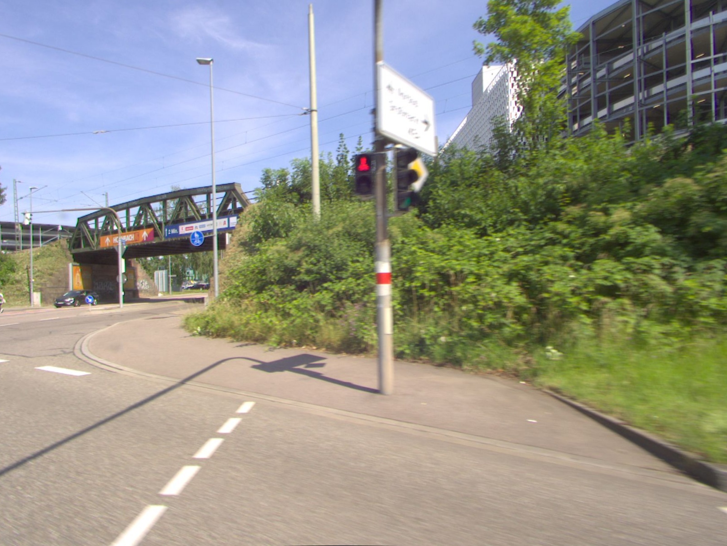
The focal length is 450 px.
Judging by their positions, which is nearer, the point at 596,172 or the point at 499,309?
the point at 499,309

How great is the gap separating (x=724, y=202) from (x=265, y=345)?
373 inches

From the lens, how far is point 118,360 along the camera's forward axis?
8765mm

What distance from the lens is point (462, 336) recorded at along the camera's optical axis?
329 inches

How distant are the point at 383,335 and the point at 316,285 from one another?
2.52 m

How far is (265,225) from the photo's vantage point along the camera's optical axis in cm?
1682

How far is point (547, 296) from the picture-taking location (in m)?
7.89

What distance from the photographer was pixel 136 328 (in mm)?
14998

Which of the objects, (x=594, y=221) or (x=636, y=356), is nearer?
(x=636, y=356)

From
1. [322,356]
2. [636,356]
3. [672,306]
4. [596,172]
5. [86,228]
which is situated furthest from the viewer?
[86,228]

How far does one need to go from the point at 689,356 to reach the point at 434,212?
9221mm

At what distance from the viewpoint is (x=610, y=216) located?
934cm

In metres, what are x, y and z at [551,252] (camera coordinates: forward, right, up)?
(8.81, 3.60, 0.38)

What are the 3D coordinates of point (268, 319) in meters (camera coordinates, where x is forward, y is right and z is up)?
(10.25, -2.23, -1.04)

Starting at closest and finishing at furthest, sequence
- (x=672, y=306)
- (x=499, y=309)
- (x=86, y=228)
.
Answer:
(x=672, y=306)
(x=499, y=309)
(x=86, y=228)

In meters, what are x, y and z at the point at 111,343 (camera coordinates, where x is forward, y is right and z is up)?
(11.40, -6.66, -1.79)

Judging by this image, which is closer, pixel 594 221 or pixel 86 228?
pixel 594 221

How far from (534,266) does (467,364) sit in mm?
2243

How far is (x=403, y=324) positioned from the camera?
32.2 feet

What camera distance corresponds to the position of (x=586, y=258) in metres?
9.09

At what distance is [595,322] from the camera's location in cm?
738

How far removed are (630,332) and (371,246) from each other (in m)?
6.72

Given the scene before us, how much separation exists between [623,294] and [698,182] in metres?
3.78
